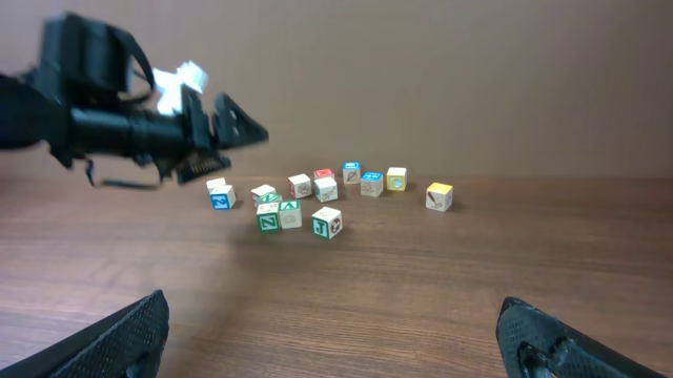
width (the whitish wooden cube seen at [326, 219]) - 40 mm.
